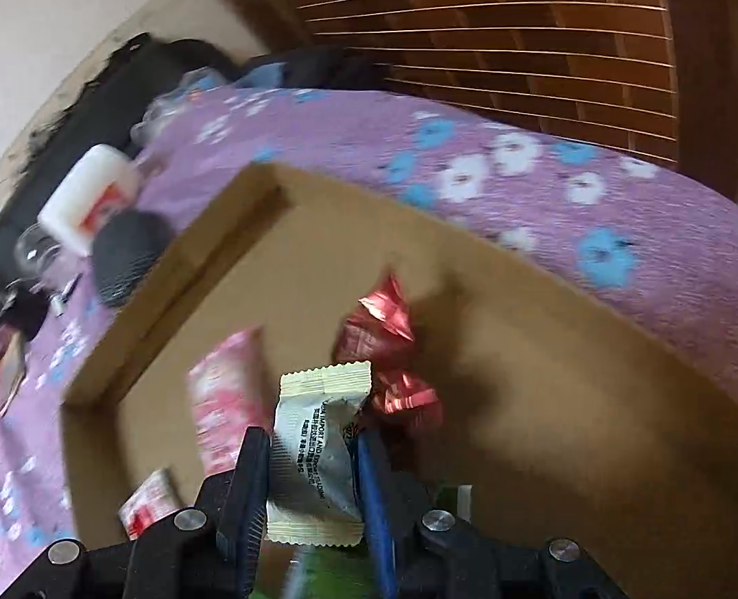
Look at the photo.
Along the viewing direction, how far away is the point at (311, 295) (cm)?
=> The z-distance from the camera to the point at (311, 295) is 21.0 centimeters.
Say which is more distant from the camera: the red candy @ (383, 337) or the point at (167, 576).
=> Comparing the point at (167, 576) and the red candy @ (383, 337), the more distant object is the red candy @ (383, 337).
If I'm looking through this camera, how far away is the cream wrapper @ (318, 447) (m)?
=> The cream wrapper @ (318, 447) appears at a camera distance of 0.107 meters.
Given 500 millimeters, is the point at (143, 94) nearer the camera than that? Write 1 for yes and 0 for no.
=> 0
